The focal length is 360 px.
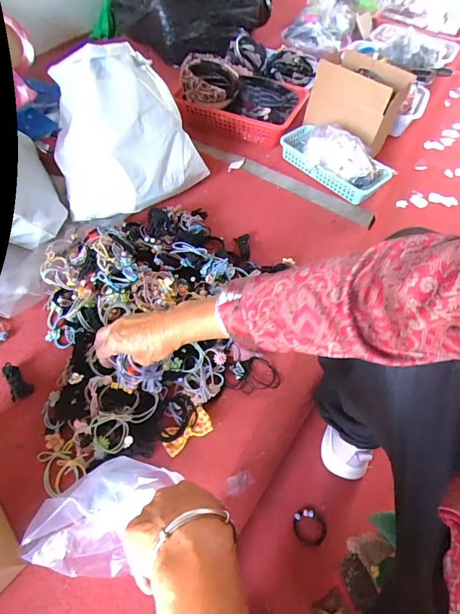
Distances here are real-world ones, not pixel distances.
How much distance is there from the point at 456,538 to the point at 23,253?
2.532 feet

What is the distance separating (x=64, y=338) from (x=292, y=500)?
0.48 meters

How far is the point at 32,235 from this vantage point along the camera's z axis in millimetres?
681

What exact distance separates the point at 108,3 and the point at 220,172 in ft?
2.65

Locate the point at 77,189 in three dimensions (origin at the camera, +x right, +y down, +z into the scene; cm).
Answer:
(-30.4, -23.6, 71.1)

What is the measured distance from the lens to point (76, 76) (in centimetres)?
62.6

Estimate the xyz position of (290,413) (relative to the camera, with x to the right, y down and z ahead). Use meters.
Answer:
(0.095, 0.167, 0.558)

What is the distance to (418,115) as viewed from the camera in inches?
40.18

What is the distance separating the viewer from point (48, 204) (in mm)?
689

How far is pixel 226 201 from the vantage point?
82.6cm

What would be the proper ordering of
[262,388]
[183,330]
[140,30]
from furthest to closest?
[140,30]
[262,388]
[183,330]

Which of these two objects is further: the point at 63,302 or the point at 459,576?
the point at 63,302

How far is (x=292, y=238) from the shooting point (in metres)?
0.76

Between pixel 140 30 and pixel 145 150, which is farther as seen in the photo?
pixel 140 30

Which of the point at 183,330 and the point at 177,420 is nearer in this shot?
the point at 183,330

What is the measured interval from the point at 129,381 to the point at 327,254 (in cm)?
47.7

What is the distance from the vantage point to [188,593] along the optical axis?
202 mm

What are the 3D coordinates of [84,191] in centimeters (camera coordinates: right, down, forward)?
(-29.2, -23.0, 71.2)

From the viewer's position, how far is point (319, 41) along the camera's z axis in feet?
3.99

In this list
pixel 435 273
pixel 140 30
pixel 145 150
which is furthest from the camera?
pixel 140 30

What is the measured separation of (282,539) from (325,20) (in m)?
1.50

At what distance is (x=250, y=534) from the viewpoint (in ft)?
1.97

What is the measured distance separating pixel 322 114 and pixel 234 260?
473mm
